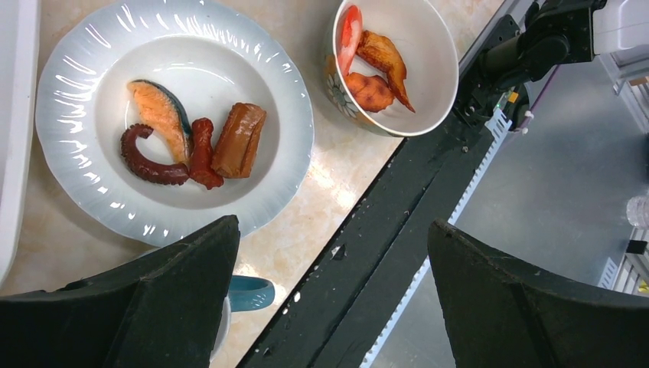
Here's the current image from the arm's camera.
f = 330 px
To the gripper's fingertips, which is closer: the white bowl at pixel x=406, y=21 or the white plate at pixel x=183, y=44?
white plate

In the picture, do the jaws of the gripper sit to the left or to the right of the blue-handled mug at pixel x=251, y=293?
right

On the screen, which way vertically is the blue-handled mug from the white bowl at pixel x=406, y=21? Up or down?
down

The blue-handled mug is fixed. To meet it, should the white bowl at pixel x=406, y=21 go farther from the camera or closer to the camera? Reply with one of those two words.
closer

